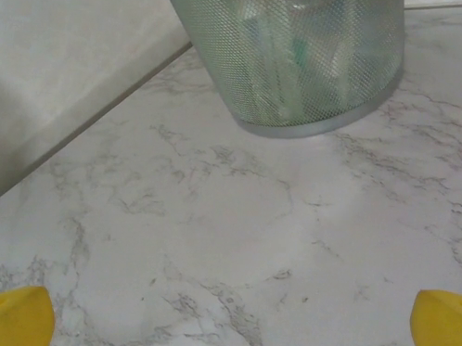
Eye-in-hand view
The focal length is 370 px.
How far does the TCP still need to travel forward to reach the level of the bin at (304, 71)?
Answer:
Approximately 27.0 cm
To aim the TCP right at the bin, is that up or down in the image?
Answer:
Up
Is the bin to the gripper's left or to its right?
Answer:
Right
